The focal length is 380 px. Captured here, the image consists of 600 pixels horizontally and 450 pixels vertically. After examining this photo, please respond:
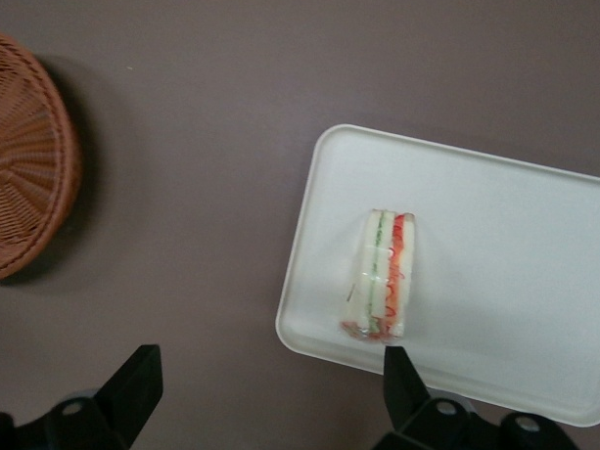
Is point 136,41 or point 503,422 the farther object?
point 136,41

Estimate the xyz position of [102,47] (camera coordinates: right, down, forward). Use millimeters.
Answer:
(-236, -212, 455)

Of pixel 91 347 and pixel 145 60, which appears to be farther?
pixel 91 347

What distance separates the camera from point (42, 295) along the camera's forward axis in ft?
1.594

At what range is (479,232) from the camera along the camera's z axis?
414mm

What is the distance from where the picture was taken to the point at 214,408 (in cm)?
46.7

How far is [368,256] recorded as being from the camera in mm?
377

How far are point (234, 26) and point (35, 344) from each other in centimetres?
47.1

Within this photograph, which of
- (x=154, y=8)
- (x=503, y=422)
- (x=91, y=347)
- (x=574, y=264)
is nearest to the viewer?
(x=503, y=422)

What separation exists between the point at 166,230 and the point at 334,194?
0.206 metres

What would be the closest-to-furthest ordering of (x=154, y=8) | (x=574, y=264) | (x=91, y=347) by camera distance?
(x=574, y=264)
(x=154, y=8)
(x=91, y=347)

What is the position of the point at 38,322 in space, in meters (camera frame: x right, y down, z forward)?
(-0.337, 0.126, 0.489)

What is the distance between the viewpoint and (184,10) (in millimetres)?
441

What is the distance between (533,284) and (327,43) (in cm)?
35.0

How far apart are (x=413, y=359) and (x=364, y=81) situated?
31.9cm

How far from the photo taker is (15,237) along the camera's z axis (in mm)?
469

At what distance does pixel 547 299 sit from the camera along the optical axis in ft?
1.341

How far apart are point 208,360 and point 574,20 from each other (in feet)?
1.810

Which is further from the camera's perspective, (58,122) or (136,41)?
(136,41)

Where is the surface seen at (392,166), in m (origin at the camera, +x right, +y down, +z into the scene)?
(0.103, -0.065, 0.421)

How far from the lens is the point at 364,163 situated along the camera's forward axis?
42.4 centimetres

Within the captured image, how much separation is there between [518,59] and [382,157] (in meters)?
0.174

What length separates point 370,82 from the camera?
42.0 cm
